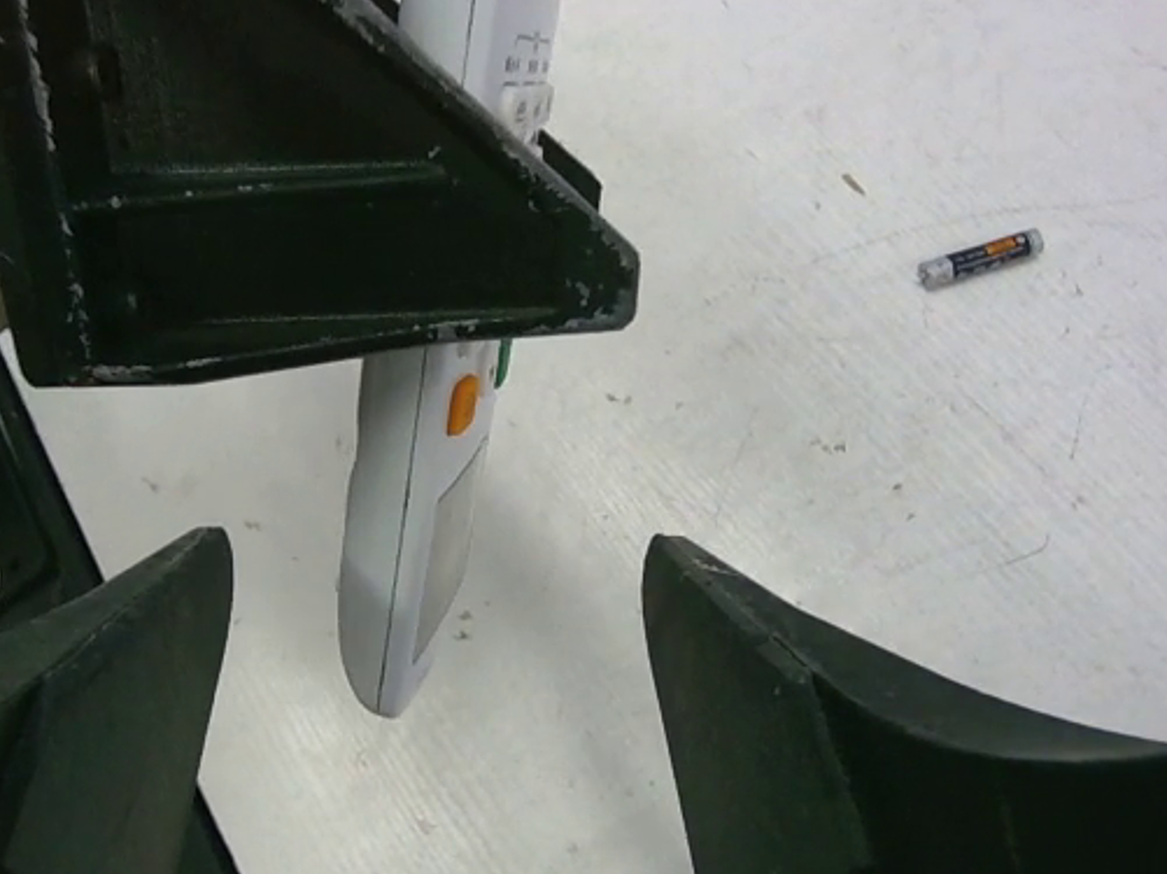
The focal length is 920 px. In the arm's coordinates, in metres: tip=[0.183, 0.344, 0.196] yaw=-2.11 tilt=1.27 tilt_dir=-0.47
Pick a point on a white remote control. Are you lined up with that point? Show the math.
White remote control: at (481, 5)
Spot straight below the gripper: (571, 698)
Offset right in the picture ~ 0.018 m, after correcting for the viewing angle (in raw pixels, the point is left of the landing spot)
Offset up in the picture ~ 0.065 m
Picture right, in the arm's axes = (cos(yaw), sin(yaw)) = (cos(-2.11), sin(-2.11)) = (-0.513, -0.858)
Picture up, in the arm's axes = (-sin(yaw), cos(yaw)) = (0.858, -0.513)
Move = offset right * picture right + offset up * picture up = 0.018 * (-0.513, -0.858) + 0.065 * (0.858, -0.513) = (0.047, -0.049) m
Goal = tip + move = (0.183, 0.344) + (0.047, -0.049) = (0.230, 0.295) m
Length of the move = sqrt(0.047**2 + (-0.049)**2) = 0.068 m
Lined up (within 0.02 m)? 0.068 >= 0.02, so no
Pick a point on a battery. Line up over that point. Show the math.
Battery: at (935, 273)
Spot straight below the gripper: (571, 698)
Offset right in the picture ~ 0.144 m
Offset up in the picture ~ 0.148 m
Picture right, in the arm's axes = (cos(yaw), sin(yaw)) = (cos(-2.11), sin(-2.11)) = (-0.513, -0.858)
Picture up, in the arm's axes = (-sin(yaw), cos(yaw)) = (0.858, -0.513)
Move = offset right * picture right + offset up * picture up = 0.144 * (-0.513, -0.858) + 0.148 * (0.858, -0.513) = (0.053, -0.199) m
Goal = tip + move = (0.183, 0.344) + (0.053, -0.199) = (0.236, 0.145) m
Length of the move = sqrt(0.053**2 + (-0.199)**2) = 0.206 m
Lined up already (within 0.02 m)? 0.206 >= 0.02, so no
